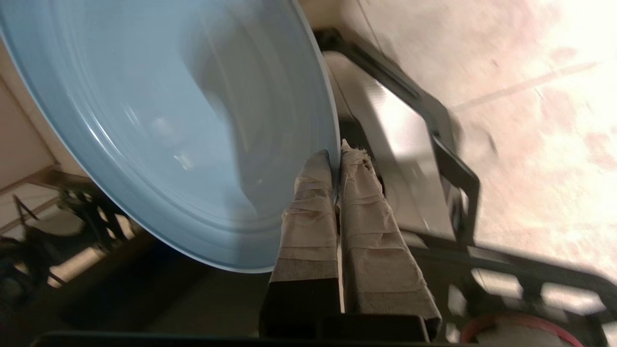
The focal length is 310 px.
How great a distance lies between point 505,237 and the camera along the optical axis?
722mm

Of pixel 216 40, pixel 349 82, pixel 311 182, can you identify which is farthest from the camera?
pixel 349 82

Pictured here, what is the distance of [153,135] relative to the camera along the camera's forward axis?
0.650ft

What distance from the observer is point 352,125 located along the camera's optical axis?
0.460m

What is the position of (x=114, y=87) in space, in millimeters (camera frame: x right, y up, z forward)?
(-117, 53, 184)

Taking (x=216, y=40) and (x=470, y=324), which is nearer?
(x=216, y=40)

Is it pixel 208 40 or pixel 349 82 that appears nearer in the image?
pixel 208 40

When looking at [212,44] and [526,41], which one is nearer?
[212,44]

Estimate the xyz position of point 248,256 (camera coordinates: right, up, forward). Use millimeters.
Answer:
(-38, -49, 187)

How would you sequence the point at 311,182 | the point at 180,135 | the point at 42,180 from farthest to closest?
the point at 42,180 > the point at 180,135 > the point at 311,182

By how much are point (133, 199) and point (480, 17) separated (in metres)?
0.583

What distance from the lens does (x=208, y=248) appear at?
0.195 meters

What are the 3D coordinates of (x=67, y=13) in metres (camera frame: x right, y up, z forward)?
(-0.124, 0.083, 0.156)

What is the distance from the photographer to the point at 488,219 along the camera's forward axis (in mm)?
717

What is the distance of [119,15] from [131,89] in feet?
0.135

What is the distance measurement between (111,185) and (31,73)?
72 mm

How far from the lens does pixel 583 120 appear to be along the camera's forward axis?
0.535 metres

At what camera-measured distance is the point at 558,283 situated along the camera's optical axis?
24.3 cm

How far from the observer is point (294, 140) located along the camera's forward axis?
15.7 cm

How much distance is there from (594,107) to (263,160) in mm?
618

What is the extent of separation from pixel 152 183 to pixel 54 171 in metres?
1.785

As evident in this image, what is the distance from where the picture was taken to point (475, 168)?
2.171 ft
